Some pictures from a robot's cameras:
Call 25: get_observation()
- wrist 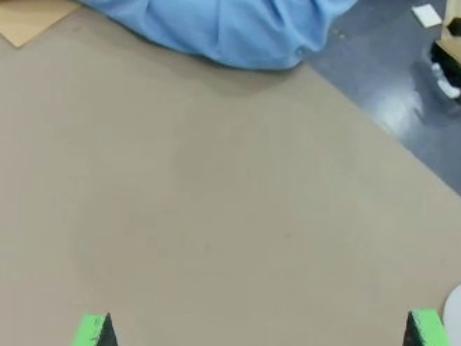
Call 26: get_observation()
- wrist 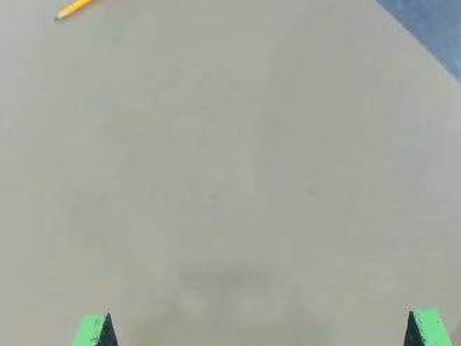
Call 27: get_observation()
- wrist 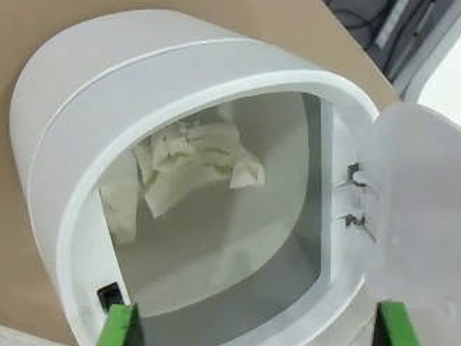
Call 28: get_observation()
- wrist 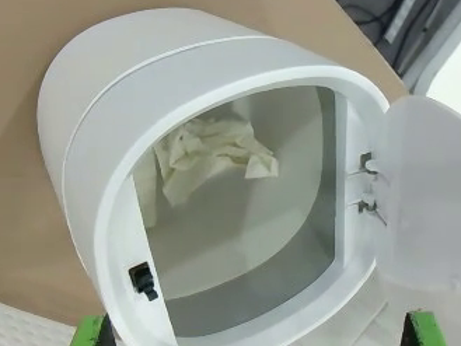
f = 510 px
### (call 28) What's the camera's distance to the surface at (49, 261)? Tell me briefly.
30.8 cm, roughly.

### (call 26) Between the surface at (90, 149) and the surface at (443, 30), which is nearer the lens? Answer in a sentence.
Pretty sure it's the surface at (90, 149).

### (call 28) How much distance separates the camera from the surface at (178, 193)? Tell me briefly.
Close to 32.6 cm.

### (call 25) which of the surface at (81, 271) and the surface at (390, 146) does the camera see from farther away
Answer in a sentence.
The farther one is the surface at (390, 146).

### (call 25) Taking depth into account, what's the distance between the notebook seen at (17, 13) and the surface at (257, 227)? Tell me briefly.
About 39.8 cm.

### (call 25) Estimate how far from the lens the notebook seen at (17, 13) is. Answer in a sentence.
I'd estimate 58.5 cm.

